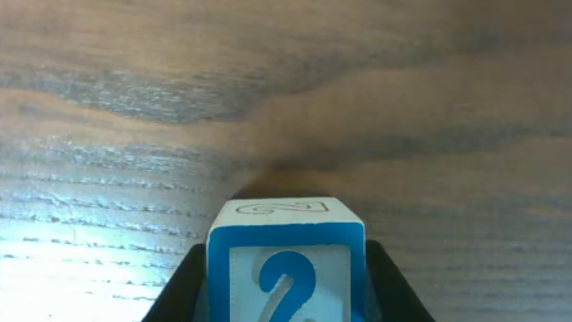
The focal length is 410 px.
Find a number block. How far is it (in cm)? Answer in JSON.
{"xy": [287, 264], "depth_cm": 7.6}
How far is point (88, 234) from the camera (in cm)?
10.4
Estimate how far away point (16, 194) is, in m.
0.103
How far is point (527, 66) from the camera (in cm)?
11.0
